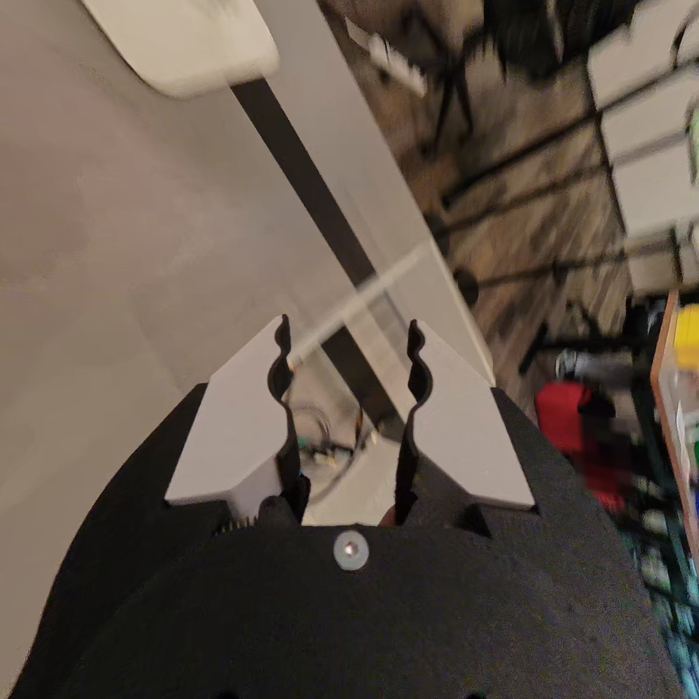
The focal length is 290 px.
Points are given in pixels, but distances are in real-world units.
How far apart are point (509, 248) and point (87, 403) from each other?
2.392 m

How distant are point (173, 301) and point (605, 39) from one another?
6.263 ft

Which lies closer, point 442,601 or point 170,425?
point 442,601

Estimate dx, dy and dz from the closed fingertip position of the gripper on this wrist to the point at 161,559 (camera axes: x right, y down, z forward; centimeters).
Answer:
(-3.3, 5.2, -10.1)

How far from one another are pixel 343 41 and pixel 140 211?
1.609 metres

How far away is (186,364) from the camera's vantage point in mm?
282

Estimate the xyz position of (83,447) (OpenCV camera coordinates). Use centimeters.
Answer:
(-21.7, 8.0, 23.9)

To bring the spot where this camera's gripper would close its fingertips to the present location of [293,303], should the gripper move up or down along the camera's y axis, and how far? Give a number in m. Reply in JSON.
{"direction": "up", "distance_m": 0.040}

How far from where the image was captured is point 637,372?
5.526ft

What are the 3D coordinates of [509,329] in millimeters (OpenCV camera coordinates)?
(1126, -142, 2063)

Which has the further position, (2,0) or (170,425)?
(2,0)

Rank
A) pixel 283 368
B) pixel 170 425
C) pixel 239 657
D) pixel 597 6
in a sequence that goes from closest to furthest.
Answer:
1. pixel 239 657
2. pixel 170 425
3. pixel 283 368
4. pixel 597 6

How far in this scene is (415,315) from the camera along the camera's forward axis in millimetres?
414

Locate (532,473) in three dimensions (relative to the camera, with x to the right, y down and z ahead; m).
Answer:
(0.042, 0.028, 0.066)

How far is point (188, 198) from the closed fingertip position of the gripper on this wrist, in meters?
0.245

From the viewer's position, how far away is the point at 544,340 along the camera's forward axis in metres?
2.354

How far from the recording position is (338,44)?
1.273 m

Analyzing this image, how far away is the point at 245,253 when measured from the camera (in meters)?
0.316

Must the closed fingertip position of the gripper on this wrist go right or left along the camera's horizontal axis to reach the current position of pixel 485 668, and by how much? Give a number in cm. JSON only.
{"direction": "right", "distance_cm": 1.7}

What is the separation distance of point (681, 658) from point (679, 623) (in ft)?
1.317

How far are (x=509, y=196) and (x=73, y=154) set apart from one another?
2.494m

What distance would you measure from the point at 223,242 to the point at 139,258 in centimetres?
7.7

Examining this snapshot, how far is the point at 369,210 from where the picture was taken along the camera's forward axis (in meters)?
0.415

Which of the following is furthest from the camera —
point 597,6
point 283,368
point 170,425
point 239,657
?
point 597,6

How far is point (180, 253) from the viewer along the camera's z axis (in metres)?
0.281

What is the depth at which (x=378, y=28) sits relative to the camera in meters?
1.400

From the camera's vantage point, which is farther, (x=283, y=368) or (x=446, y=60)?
(x=446, y=60)
